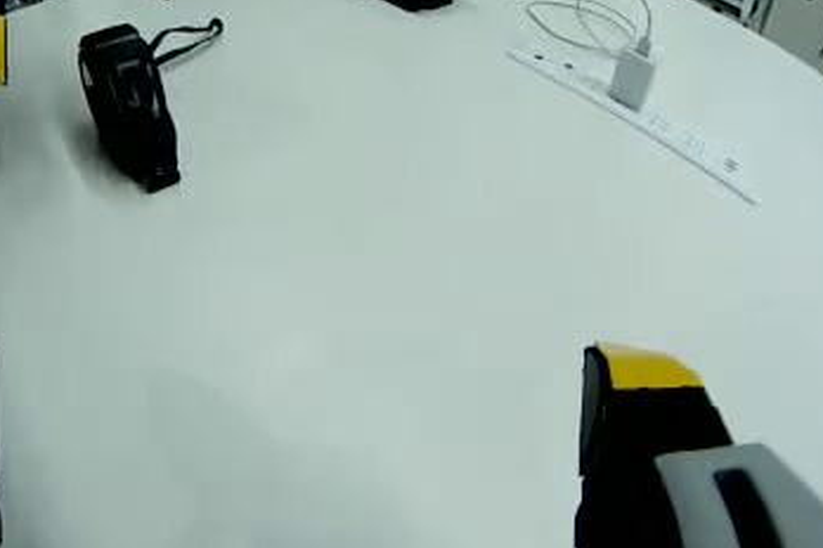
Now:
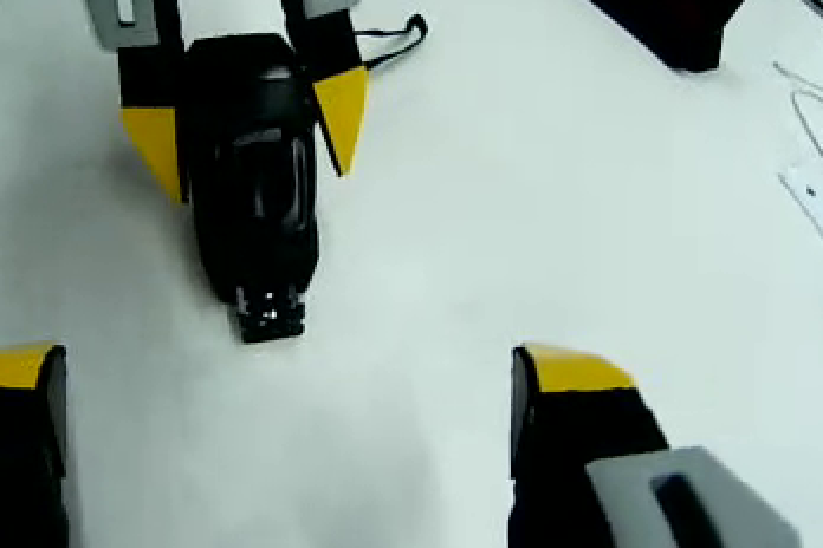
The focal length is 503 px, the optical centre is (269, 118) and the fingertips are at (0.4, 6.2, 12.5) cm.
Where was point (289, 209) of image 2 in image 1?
[152, 103]
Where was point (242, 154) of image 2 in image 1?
[122, 72]
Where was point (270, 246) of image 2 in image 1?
[148, 131]
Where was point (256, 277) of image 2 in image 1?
[146, 163]
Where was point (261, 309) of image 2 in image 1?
[153, 182]
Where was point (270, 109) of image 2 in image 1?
[131, 51]
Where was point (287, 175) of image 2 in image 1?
[147, 83]
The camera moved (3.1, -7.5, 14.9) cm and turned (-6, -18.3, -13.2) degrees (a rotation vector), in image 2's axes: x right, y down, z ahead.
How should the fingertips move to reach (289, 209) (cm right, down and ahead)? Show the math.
Match in image 1: (152, 103)
Lens distortion: small
With the camera's turn undone = (152, 103) rotated by (6, 18.3, 13.2) degrees = (326, 43)
Parallax in y = 43 - 209 = -166 px
Pixels from centre = 43 - 118 = -75 px
Depth = (focal length × move down - pixels from centre × move ahead) / parallax = (503 × (-7.5) - (-75) × 14.9) / (-166) = (-3772.5 - (-1117.5)) / (-166) = -2655 / (-166) = 16.0 cm
Right of the camera = (x - centre x) × depth / focal length = (289 - 269) × 16.0 / 503 = 0.6 cm
Down from the camera = (y - centre y) × depth / focal length = (209 - 118) × 16.0 / 503 = 2.9 cm
Offset = (right, down, depth) - fingertips = (0.6, 2.9, 16.0) - (0.4, 6.2, 12.5) = (0.2, -3.3, 3.5) cm
Between the fingers? no
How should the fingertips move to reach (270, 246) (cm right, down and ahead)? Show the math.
Match in image 1: (148, 131)
Lens distortion: small
With the camera's turn undone = (148, 131) rotated by (6, 18.3, 13.2) degrees = (316, 69)
Parallax in y = 69 - 246 = -177 px
Pixels from centre = 69 - 118 = -49 px
Depth = (focal length × move down - pixels from centre × move ahead) / parallax = (503 × (-7.5) - (-49) × 14.9) / (-177) = (-3772.5 - (-730.1)) / (-177) = -3042.4 / (-177) = 17.2 cm
Right of the camera = (x - centre x) × depth / focal length = (270 - 269) × 17.2 / 503 = 0.0 cm
Down from the camera = (y - centre y) × depth / focal length = (246 - 118) × 17.2 / 503 = 4.4 cm
Offset = (right, down, depth) - fingertips = (0.0, 4.4, 17.2) - (0.4, 6.2, 12.5) = (-0.4, -1.8, 4.7) cm
Between the fingers? no
